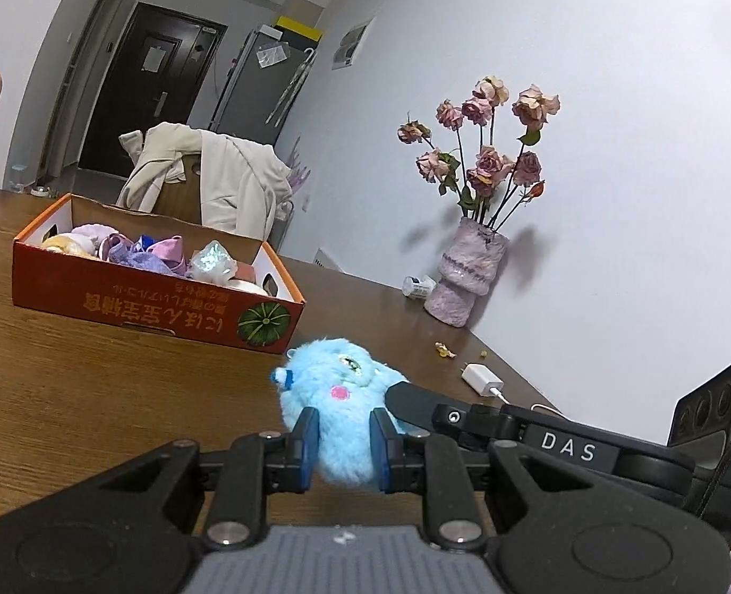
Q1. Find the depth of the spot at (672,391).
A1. 51.6 cm

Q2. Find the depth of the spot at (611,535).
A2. 4.9 cm

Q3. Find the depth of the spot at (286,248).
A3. 220.6 cm

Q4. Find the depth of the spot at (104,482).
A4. 6.5 cm

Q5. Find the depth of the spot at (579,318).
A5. 71.9 cm

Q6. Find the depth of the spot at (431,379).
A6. 58.6 cm

